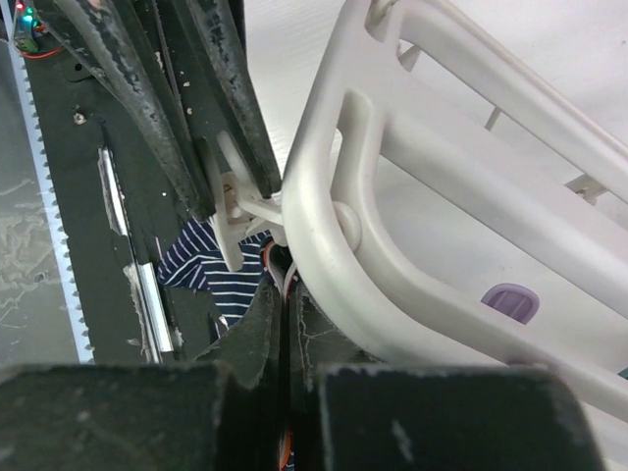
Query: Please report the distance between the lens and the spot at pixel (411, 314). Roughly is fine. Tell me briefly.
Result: 94 millimeters.
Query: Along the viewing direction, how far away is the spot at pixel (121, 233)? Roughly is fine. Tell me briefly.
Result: Maybe 323 millimeters.
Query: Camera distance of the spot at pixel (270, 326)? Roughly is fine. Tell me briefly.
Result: Depth: 97 millimeters.
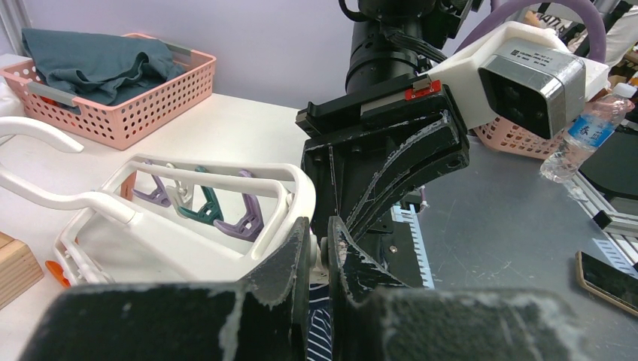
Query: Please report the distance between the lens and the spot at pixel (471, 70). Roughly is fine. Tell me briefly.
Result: 170 millimeters.
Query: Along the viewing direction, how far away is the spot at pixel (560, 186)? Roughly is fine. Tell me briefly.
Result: Maybe 702 millimeters.
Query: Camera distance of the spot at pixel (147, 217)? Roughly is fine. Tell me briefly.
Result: Depth: 237 millimeters.
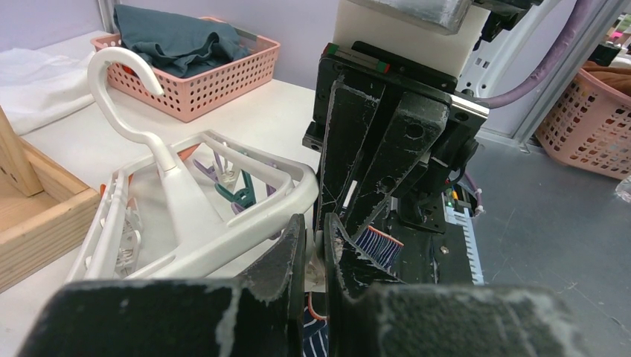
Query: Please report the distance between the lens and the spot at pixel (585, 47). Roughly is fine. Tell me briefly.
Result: 616 millimeters.
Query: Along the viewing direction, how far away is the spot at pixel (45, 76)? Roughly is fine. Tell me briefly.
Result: Maybe 511 millimeters.
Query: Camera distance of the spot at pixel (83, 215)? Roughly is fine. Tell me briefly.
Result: Depth: 331 millimeters.
